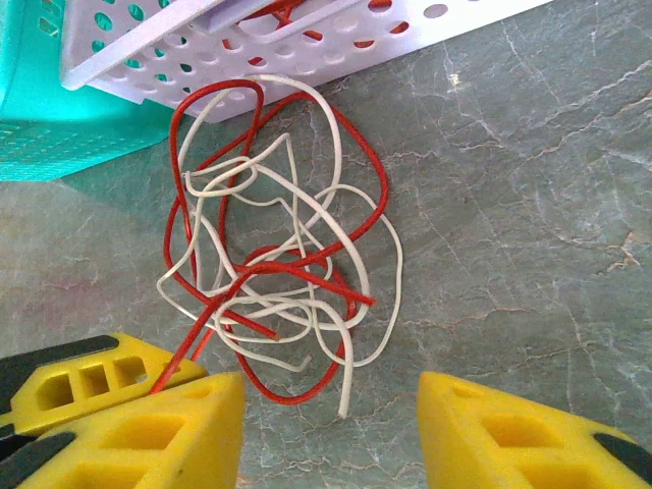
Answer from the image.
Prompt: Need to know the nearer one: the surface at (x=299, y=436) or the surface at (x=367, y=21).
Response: the surface at (x=367, y=21)

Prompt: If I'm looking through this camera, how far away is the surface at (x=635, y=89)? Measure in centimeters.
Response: 12.7 cm

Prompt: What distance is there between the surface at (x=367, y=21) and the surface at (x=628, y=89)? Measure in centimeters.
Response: 9.1 cm

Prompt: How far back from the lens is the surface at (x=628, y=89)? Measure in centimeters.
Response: 12.8 cm

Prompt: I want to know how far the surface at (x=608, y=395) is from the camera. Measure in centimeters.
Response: 12.0 cm

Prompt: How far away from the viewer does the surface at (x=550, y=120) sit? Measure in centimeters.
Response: 13.9 cm

